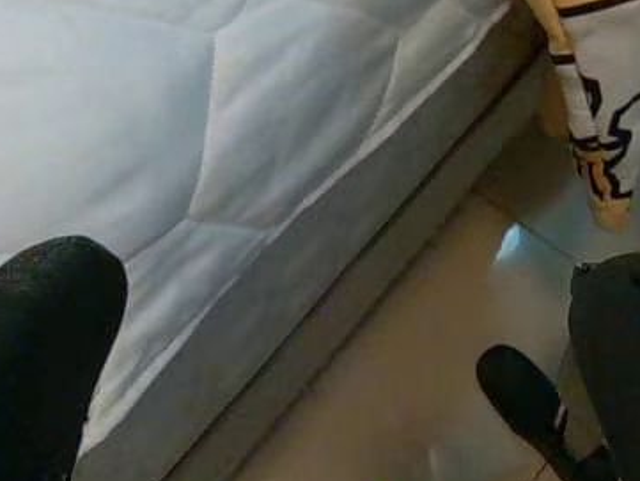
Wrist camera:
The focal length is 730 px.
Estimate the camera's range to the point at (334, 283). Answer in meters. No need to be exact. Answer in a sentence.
The distance from the camera to the point at (334, 283) is 0.57 m.

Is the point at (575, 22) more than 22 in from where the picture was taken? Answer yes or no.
No

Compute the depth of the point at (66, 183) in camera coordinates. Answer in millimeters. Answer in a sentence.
The point at (66, 183) is at a depth of 274 mm.

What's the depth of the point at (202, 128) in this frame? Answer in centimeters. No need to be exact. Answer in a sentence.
The z-distance from the camera to the point at (202, 128) is 30 cm.

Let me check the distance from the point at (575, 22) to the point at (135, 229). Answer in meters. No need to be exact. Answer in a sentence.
The 3D distance between the point at (575, 22) and the point at (135, 229) comes to 0.27 m.

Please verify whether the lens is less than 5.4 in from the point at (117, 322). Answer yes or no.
Yes

